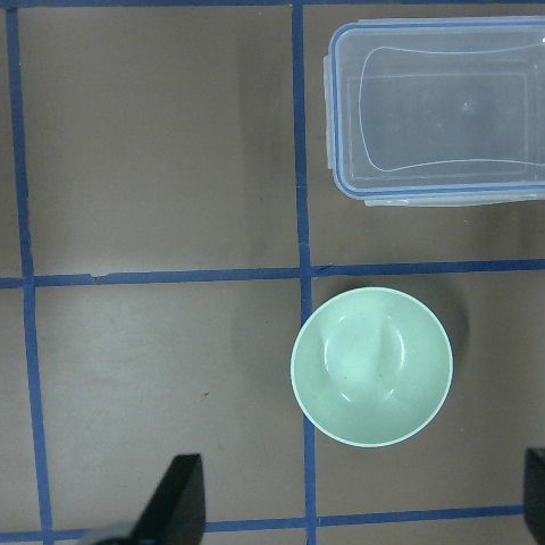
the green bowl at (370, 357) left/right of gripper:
right
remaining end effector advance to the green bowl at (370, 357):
32 centimetres
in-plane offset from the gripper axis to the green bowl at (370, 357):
right by 3 centimetres, down by 5 centimetres
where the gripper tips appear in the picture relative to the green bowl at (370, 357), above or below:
below
